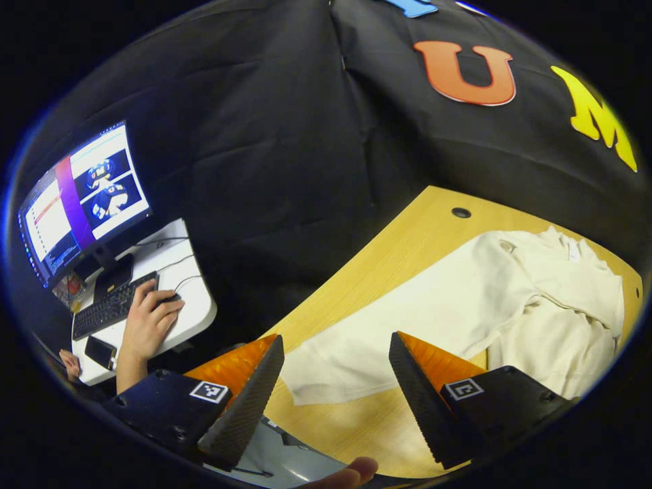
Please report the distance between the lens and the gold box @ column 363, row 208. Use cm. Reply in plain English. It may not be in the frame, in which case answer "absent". absent
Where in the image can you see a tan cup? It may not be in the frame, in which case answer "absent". absent
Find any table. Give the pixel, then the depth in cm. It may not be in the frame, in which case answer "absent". column 382, row 251, 39.6 cm
